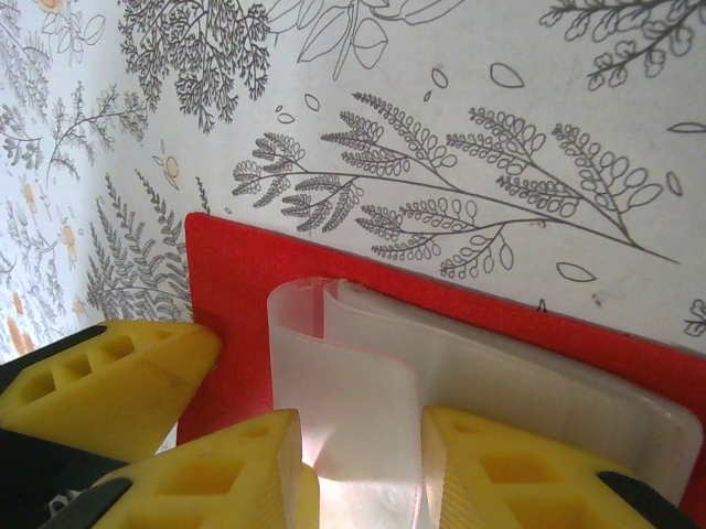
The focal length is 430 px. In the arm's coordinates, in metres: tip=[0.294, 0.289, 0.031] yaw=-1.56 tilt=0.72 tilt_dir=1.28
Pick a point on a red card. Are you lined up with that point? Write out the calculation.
Red card: pixel (238, 261)
Where the gripper would land if it went straight down: (395, 403)
Error right in the image ≈ -0.063 m
Error up in the image ≈ 0.025 m
Image right, in the arm's axes = (cos(yaw), sin(yaw)) = (cos(-1.56), sin(-1.56)) = (0.011, -1.000)
Image up, in the arm's axes = (-sin(yaw), cos(yaw)) = (1.000, 0.011)
Move = error right × image right + error up × image up = -0.063 × (0.011, -1.000) + 0.025 × (1.000, 0.011) = (0.024, 0.063) m
Goal = tip + move = (0.294, 0.289) + (0.024, 0.063) = (0.318, 0.352) m
Distance to move = √(0.024² + 0.063²) = 0.067 m
Lined up (within 0.02 m)? 0.067 ≥ 0.02, so no
